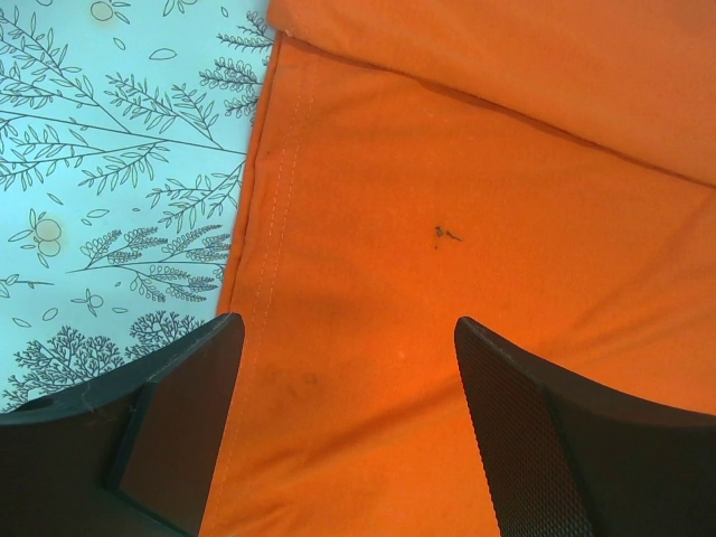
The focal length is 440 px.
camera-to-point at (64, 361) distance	0.197 m
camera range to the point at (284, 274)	0.211 m
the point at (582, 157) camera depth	0.233 m
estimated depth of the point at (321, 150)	0.209 m
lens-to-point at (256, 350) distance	0.213 m
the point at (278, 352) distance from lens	0.215 m
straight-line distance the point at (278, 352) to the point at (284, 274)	0.039 m
